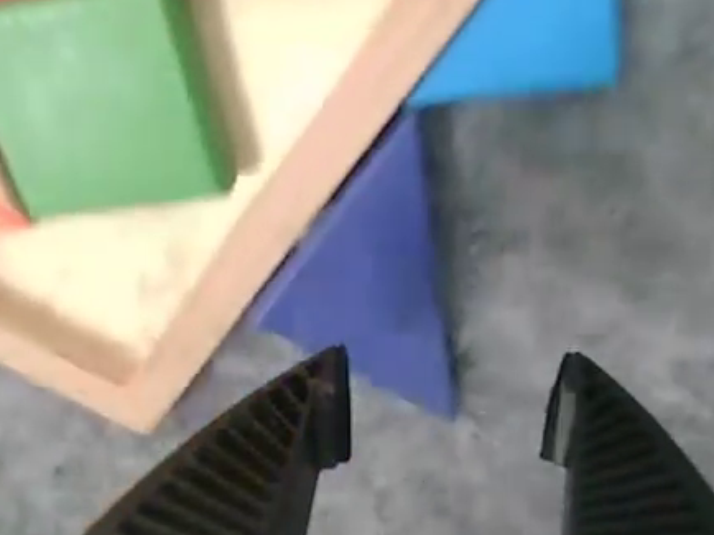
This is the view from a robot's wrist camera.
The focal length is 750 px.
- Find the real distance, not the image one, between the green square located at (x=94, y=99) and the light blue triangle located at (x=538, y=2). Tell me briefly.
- Around 6.8 centimetres, point to point.
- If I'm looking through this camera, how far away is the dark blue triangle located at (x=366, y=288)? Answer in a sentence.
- It's roughly 13.3 centimetres from the lens.
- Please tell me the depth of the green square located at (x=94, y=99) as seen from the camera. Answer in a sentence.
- The camera is 11.6 centimetres from the green square located at (x=94, y=99).
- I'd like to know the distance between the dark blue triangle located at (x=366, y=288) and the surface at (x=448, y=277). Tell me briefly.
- Looks like 1.8 centimetres.
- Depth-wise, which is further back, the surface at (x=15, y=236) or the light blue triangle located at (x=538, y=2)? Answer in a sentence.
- The surface at (x=15, y=236) sits farther back.
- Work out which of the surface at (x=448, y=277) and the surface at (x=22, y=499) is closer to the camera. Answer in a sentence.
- Pretty sure it's the surface at (x=448, y=277).
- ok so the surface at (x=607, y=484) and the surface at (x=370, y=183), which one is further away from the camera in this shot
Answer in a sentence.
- The surface at (x=370, y=183), it's more distant.
